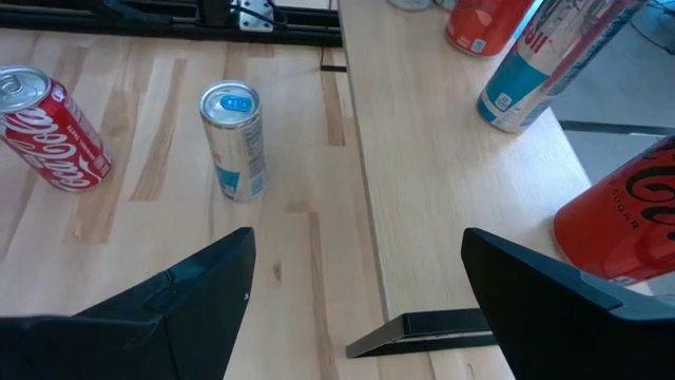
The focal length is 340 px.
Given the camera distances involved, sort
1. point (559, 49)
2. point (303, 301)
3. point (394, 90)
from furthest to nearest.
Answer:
point (303, 301), point (394, 90), point (559, 49)

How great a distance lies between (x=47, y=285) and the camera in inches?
12.62

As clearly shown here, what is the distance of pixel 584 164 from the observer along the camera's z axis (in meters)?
1.685

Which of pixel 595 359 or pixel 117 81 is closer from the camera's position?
pixel 595 359

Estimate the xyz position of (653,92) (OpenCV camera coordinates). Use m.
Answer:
(1.948, -0.580, 2.091)

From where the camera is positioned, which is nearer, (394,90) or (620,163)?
(394,90)

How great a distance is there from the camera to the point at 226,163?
0.328 meters

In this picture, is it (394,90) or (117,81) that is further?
(117,81)

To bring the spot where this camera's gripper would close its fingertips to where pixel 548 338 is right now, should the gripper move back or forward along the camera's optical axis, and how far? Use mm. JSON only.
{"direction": "back", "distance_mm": 38}

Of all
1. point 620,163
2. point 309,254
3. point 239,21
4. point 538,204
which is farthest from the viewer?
point 620,163

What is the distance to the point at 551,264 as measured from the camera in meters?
0.079

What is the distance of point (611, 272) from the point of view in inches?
8.57

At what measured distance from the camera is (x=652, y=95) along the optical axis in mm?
2070

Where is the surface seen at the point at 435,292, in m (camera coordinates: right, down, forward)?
(0.063, 0.068, 0.220)

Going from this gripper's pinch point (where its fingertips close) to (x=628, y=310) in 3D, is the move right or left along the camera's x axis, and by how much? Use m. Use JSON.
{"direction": "right", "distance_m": 0.040}

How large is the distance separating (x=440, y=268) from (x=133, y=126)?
0.401 meters

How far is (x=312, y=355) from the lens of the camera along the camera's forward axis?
322mm

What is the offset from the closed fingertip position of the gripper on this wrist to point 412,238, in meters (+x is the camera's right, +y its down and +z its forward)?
(0.042, 0.017, 0.130)

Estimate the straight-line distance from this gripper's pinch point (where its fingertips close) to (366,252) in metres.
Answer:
0.281

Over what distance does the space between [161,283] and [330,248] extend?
31.7 centimetres

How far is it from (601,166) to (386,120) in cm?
190.1

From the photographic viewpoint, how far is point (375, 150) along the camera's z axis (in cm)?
27.5

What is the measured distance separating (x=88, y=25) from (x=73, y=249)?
0.344 meters

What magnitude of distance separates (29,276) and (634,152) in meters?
2.372

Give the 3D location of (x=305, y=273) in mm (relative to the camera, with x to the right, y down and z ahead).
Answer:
(-33, 91, 362)

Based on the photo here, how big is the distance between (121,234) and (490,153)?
0.368 meters

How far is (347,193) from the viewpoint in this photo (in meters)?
0.420
